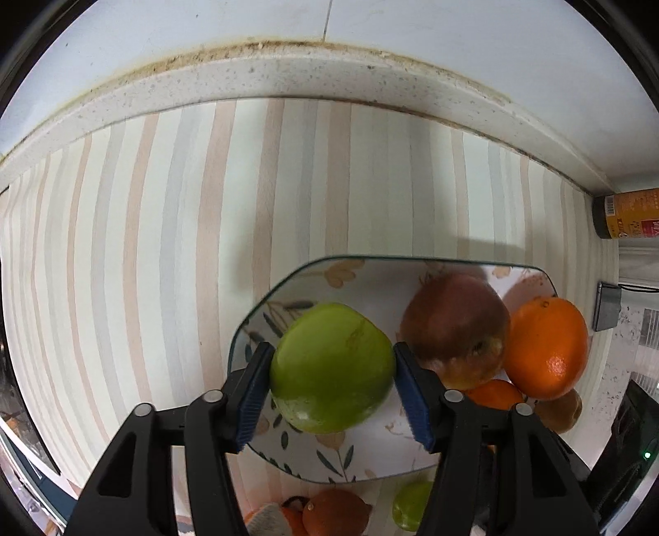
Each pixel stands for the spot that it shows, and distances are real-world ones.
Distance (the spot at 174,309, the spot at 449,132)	24.1 cm.
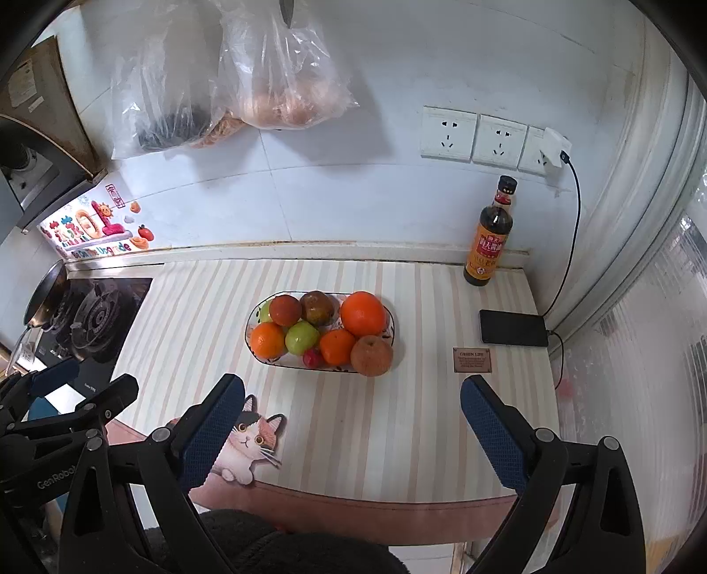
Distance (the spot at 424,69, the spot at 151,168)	55.9 cm.
